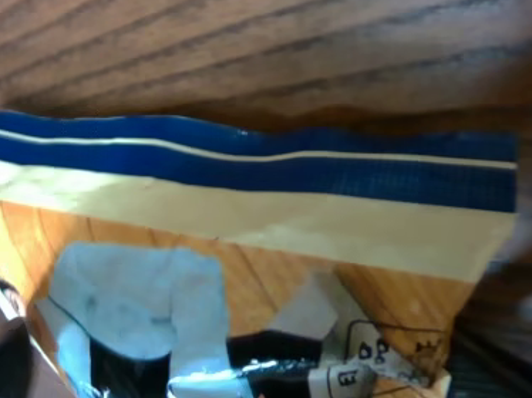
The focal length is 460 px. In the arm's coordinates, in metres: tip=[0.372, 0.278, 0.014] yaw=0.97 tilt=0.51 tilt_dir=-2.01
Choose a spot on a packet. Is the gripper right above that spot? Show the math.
Packet: pixel (238, 269)
Spot straight below the gripper: (231, 345)
Gap right in the image ~ 0.005 m
Gap up in the image ~ 0.028 m
Image right, in the arm's axes = (cos(yaw), sin(yaw)) = (cos(0.97), sin(0.97)) = (0.565, 0.825)
Image up, in the arm's axes = (-sin(yaw), cos(yaw)) = (-0.825, 0.565)
Move = gap right * image right + gap up * image up = 0.005 * (0.565, 0.825) + 0.028 * (-0.825, 0.565) = (-0.020, 0.020) m
Goal = tip + move = (0.372, 0.278) + (-0.020, 0.020) = (0.352, 0.298) m
Length of the move = sqrt((-0.020)**2 + 0.020**2) = 0.028 m
Lined up (within 0.02 m)? 0.028 >= 0.02, so no
